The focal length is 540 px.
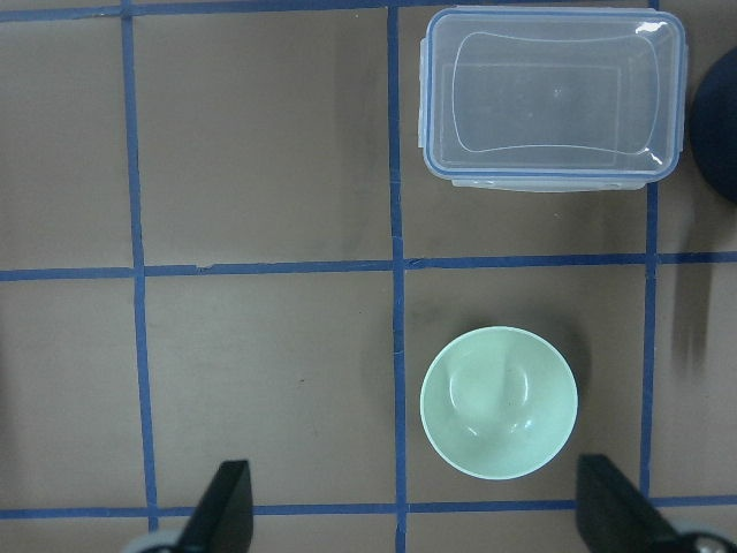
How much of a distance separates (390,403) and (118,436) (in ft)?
0.87

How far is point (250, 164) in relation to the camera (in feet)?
1.61

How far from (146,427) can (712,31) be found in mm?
638

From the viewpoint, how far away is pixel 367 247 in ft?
1.63

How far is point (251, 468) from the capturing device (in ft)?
1.70

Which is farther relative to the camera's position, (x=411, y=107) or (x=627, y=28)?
(x=411, y=107)

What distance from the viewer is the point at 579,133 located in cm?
42.3

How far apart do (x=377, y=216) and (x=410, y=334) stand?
0.380 feet

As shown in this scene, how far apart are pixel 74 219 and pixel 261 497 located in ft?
1.05

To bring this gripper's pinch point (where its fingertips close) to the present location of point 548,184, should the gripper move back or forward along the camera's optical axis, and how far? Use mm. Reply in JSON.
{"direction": "forward", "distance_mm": 271}

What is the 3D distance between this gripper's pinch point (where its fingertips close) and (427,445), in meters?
0.37

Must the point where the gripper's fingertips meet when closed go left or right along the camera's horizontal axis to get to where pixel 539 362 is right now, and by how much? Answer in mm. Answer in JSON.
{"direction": "right", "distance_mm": 139}

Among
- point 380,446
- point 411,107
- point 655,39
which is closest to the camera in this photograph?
point 655,39

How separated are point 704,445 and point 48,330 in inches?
25.08

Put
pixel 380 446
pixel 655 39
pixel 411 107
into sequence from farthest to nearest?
pixel 380 446
pixel 411 107
pixel 655 39

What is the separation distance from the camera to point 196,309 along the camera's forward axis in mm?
505

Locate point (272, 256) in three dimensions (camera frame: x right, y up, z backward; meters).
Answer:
(-0.091, 0.021, -0.499)

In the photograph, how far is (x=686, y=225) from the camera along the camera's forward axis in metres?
0.49

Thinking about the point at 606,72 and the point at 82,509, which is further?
the point at 82,509

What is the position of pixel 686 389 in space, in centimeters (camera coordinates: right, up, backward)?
(30.1, -10.6, -50.7)

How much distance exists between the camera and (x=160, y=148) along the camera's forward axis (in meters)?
0.49

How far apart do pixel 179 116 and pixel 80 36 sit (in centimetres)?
11.4

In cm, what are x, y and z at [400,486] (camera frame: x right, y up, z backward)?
(2.9, -20.3, -52.0)

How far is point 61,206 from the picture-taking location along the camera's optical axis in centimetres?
49.7

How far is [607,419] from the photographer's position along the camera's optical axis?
20.13 inches

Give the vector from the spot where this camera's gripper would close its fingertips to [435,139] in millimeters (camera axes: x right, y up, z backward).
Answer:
(39, 164, -252)

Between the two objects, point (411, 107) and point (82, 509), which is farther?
point (82, 509)
